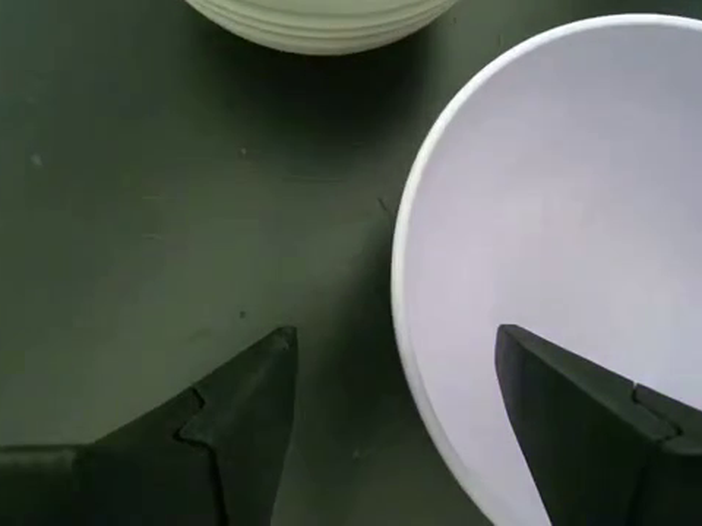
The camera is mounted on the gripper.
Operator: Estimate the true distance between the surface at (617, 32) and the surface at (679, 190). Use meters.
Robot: Close to 0.066 m.
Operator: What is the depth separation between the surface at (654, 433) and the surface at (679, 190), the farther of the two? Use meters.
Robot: 0.110 m more distance.
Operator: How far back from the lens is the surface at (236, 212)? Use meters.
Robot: Looks like 0.191 m.
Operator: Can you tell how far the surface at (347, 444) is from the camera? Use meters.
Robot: I'd say 0.178 m.
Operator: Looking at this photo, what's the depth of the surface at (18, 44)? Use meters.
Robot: About 0.196 m.
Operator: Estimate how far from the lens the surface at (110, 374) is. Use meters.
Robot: It's about 0.176 m away.
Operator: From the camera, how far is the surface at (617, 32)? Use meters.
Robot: About 0.138 m from the camera.
